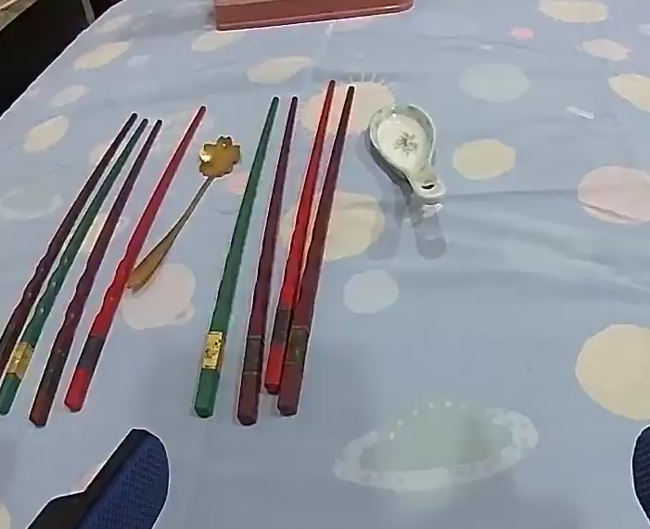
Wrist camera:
### Less than 0.2 m between the lens and point (10, 185)? (Y/N)
N

### What is the distance between the camera and point (556, 75) in meters?
0.353

### how far away is point (506, 153) from the camera in this shot
Answer in meters.
0.305

### What's the depth to point (216, 329) in meters?
0.256

### Guess how far point (491, 142) is from the lens. Answer in meters.
0.315

### Point (562, 152) nearer to the lens than point (276, 341)? (Y/N)
N

